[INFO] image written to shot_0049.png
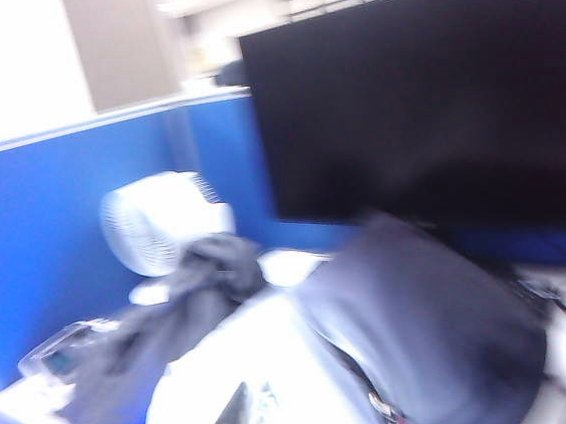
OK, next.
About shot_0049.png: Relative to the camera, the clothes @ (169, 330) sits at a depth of 67.1 cm.
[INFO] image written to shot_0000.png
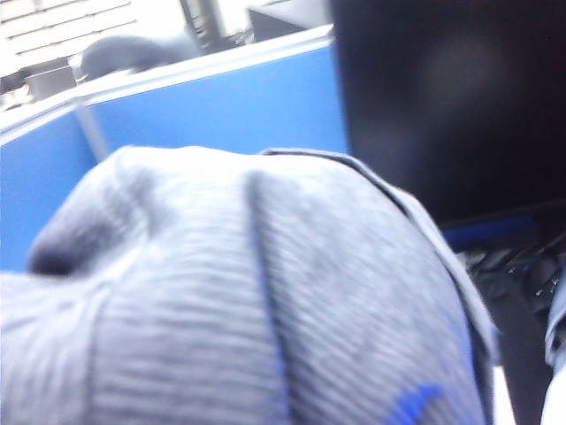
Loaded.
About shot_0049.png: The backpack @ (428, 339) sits 47.7 cm from the camera.
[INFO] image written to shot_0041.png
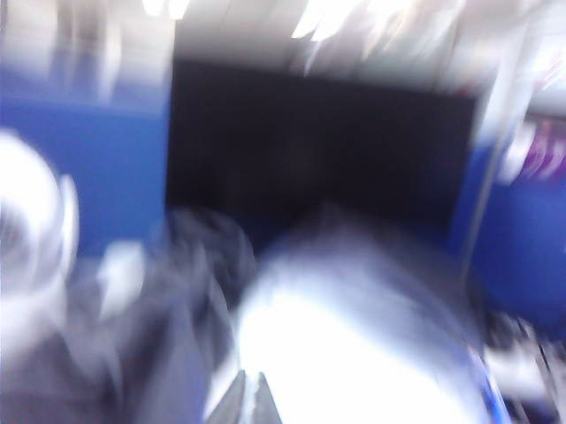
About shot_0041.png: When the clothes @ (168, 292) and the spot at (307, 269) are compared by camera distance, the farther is the spot at (307, 269).
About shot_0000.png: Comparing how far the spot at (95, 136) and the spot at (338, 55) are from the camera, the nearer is the spot at (338, 55).
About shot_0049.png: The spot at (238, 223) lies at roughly 116.7 cm from the camera.
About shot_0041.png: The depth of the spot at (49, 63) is 70.4 cm.
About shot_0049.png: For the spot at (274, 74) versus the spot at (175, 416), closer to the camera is the spot at (175, 416).
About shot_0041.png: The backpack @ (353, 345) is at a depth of 50.3 cm.
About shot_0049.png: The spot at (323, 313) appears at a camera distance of 54.9 cm.
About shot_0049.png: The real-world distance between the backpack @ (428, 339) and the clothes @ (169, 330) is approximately 37.4 cm.
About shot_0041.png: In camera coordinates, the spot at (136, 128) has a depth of 76.8 cm.
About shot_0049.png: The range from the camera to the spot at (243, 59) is 78.3 cm.
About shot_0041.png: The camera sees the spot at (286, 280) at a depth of 56.6 cm.
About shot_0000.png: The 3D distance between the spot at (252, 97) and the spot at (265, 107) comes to 2.3 cm.
